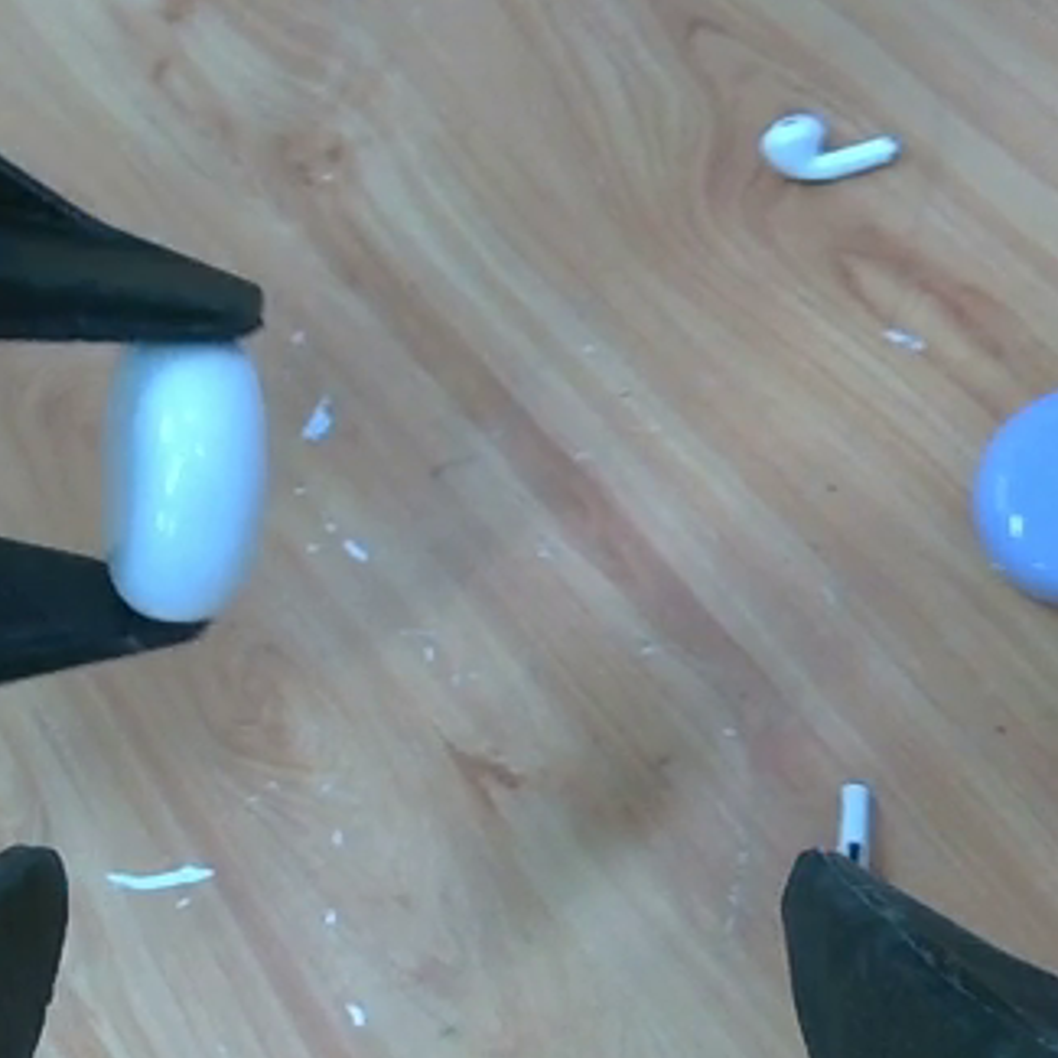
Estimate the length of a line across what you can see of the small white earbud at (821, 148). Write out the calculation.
True size ≈ 3.4 cm
Edges: (760, 148), (900, 148)
Size in the image = 900 − 760 = 140 px
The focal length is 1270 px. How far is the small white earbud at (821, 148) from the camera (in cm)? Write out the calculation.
Distance = focal length × true size ÷ size in the image = 1270 × 3.4 ÷ 140 = 30.8 cm
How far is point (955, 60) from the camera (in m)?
0.317
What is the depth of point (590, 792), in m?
0.317
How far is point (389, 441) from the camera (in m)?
0.354
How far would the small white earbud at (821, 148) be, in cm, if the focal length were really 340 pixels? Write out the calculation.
Distance = focal length × true size ÷ size in the image = 340 × 3.4 ÷ 140 = 8.3 cm
